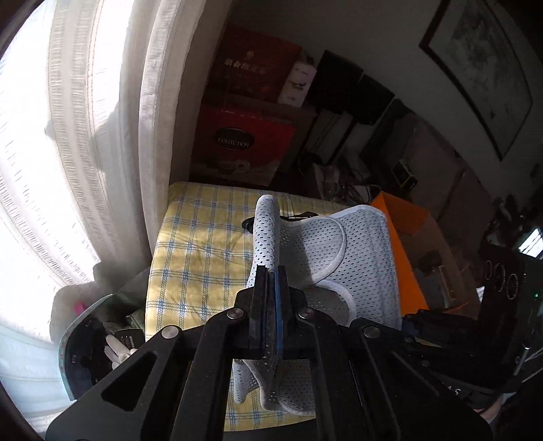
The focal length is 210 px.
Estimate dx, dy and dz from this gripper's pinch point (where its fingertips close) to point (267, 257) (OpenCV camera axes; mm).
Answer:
(-1, -9, 5)

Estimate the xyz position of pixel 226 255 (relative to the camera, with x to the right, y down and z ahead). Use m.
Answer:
(-0.066, 0.056, 0.309)

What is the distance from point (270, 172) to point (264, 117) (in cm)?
19.2

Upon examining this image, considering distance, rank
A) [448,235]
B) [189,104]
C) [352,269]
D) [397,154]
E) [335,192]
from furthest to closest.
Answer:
1. [448,235]
2. [397,154]
3. [335,192]
4. [189,104]
5. [352,269]

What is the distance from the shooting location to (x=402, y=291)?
307 mm

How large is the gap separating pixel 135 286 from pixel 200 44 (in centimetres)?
53.2

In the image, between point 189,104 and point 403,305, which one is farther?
point 189,104

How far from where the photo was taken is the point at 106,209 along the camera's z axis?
25.3 cm

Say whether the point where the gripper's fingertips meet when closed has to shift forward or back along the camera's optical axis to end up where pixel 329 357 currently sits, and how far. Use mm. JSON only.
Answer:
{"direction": "back", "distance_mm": 76}

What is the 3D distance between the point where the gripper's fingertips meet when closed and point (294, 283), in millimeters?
46

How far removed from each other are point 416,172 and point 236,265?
1036 millimetres

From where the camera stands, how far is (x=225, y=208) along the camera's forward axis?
366 millimetres

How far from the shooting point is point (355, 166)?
1.017 metres

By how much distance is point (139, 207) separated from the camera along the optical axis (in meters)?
0.329

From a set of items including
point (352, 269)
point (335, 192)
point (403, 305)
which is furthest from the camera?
point (335, 192)

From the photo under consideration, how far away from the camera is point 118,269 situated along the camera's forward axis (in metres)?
0.394

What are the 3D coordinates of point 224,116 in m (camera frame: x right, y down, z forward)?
(-0.120, -0.271, 0.502)

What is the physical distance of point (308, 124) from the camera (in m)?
0.659

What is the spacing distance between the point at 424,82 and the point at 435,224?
0.968 metres

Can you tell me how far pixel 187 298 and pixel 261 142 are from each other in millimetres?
478

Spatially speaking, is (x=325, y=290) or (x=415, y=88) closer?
(x=325, y=290)

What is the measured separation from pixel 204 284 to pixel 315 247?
16.8 cm

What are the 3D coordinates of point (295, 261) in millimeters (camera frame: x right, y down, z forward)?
(22, 37, 180)

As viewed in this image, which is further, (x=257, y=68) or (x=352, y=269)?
(x=257, y=68)

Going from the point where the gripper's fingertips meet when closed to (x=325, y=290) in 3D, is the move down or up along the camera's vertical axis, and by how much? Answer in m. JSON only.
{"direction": "down", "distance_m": 0.026}

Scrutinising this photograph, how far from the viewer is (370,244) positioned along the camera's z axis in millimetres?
161

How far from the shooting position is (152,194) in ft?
0.950
